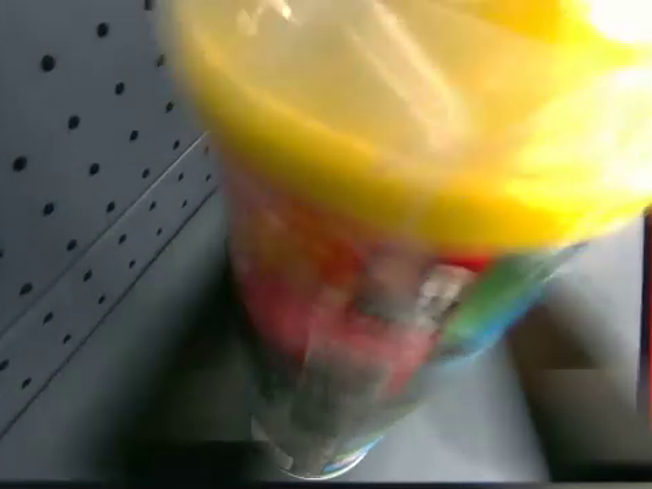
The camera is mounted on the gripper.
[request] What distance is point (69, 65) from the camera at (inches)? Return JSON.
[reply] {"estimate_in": 6.3}
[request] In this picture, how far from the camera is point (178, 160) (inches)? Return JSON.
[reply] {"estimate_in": 10.0}
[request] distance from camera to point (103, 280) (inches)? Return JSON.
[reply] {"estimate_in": 9.1}
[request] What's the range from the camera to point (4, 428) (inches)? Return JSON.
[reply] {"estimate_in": 8.1}
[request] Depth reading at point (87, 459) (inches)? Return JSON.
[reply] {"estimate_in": 8.1}
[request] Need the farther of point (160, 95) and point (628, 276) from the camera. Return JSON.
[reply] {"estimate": "point (628, 276)"}
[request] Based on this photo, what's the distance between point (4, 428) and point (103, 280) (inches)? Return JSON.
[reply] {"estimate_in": 3.1}
